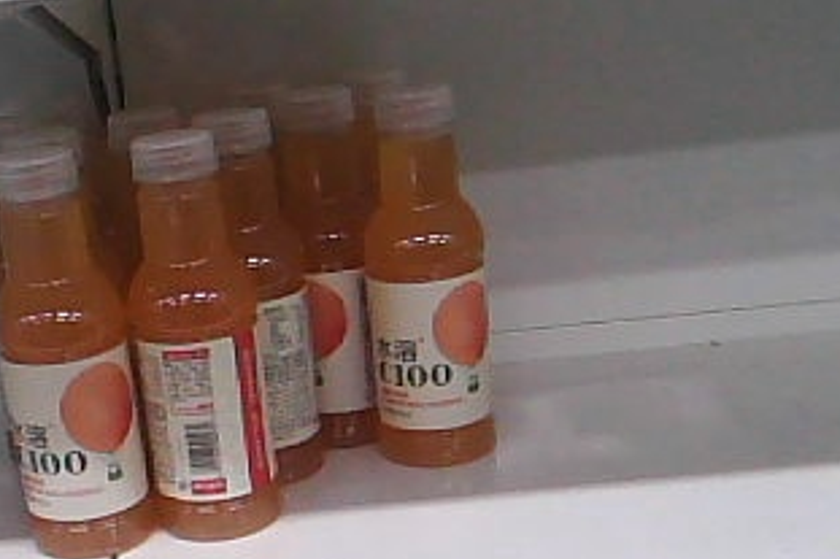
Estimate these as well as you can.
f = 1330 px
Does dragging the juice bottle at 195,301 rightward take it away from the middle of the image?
no
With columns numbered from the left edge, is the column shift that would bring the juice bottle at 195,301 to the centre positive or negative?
positive
